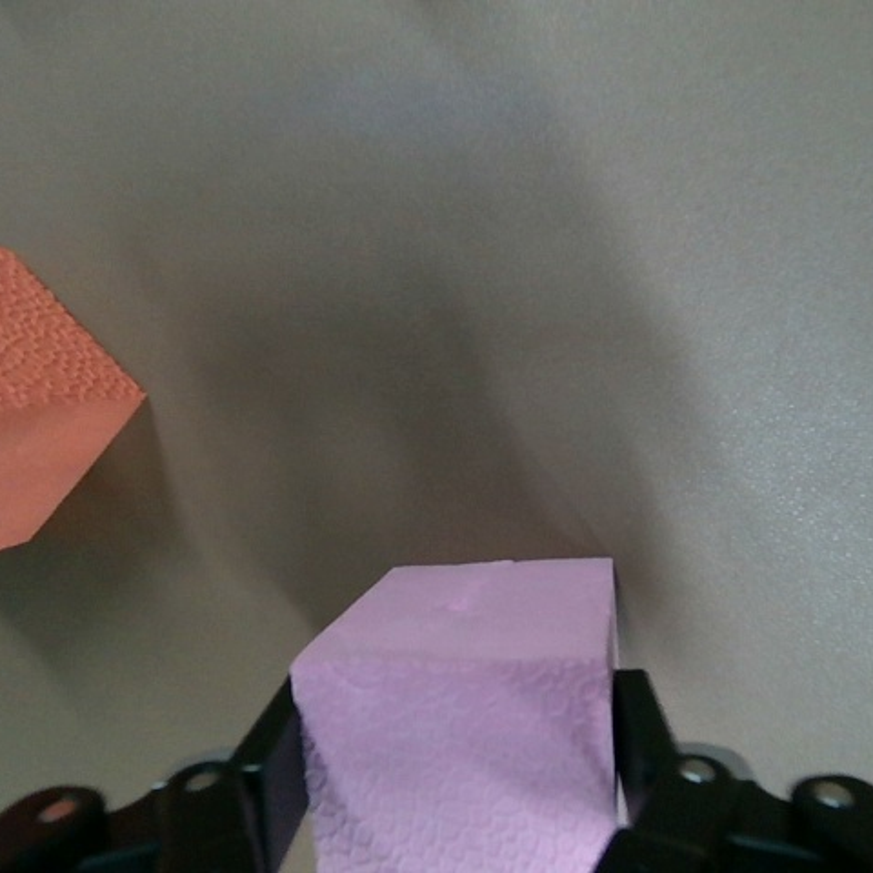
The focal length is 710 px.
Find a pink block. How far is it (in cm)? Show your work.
Pixel: (451, 699)
Opposite edges: (302, 715), (610, 715)
Apparent size = 610 - 302 = 308 px
Real size ≈ 5.6 cm
Distance = focal length · real size / apparent size = 710 · 5.6 / 308 = 12.9 cm
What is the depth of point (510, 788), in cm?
12.4
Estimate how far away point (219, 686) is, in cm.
20.5
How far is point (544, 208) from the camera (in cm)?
17.5
